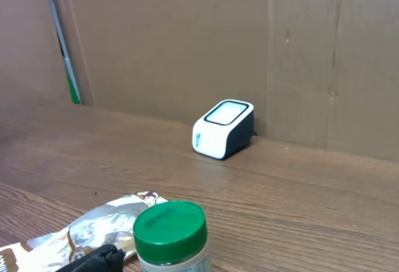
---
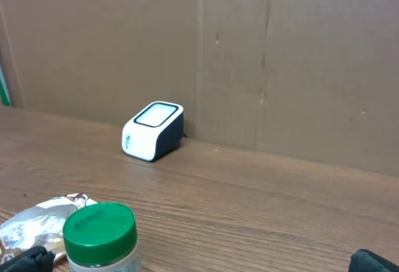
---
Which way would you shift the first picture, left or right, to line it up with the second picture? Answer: left
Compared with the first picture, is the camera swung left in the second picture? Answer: no
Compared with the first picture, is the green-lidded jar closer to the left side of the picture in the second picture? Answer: yes
